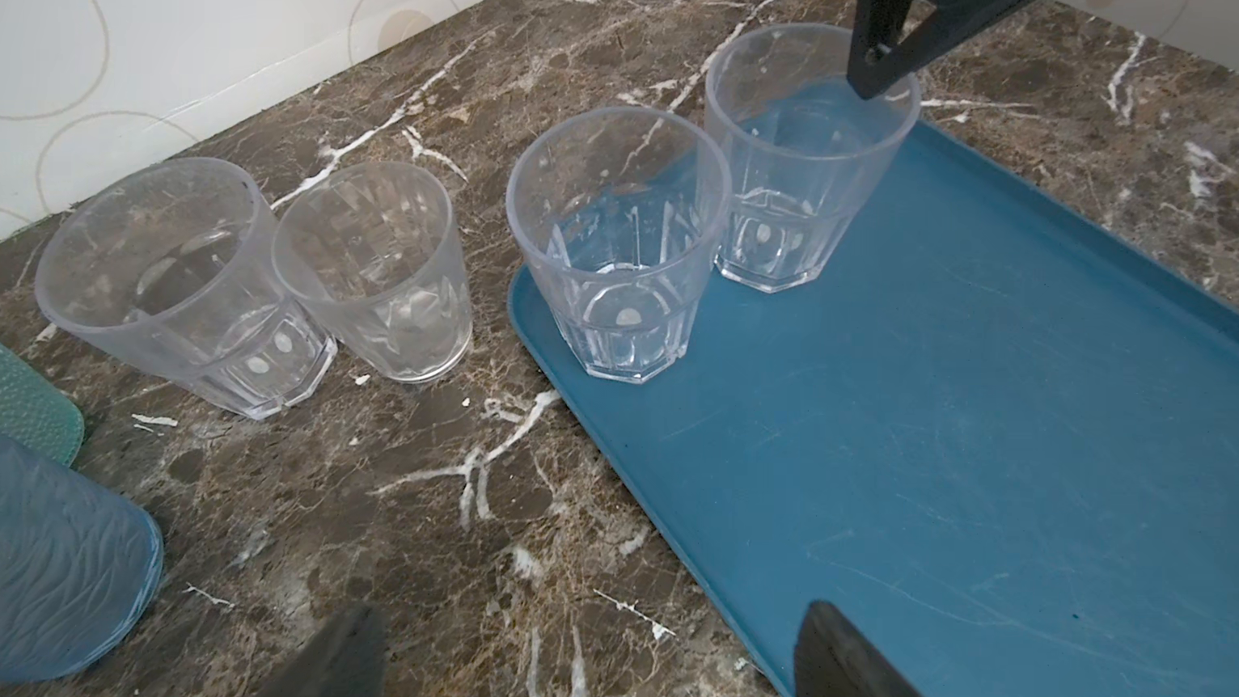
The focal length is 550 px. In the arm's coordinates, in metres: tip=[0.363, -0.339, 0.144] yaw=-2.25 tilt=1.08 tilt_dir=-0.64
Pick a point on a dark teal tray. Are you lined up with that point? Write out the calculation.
Dark teal tray: at (989, 439)
Going straight down, the gripper lands at: (610, 684)
Offset right in the image ≈ 0.166 m
Offset up in the image ≈ 0.083 m
Image right, in the arm's axes = (cos(yaw), sin(yaw)) = (cos(-2.25), sin(-2.25)) = (-0.628, -0.778)
Image up, in the arm's axes = (-sin(yaw), cos(yaw)) = (0.778, -0.628)
Move = offset right * image right + offset up * image up = 0.166 * (-0.628, -0.778) + 0.083 * (0.778, -0.628) = (-0.040, -0.181) m
Goal = tip + move = (0.363, -0.339) + (-0.040, -0.181) = (0.323, -0.520) m
Length of the move = sqrt((-0.040)^2 + (-0.181)^2) = 0.185 m
Lined up (within 0.02 m)? 0.185 >= 0.02, so no
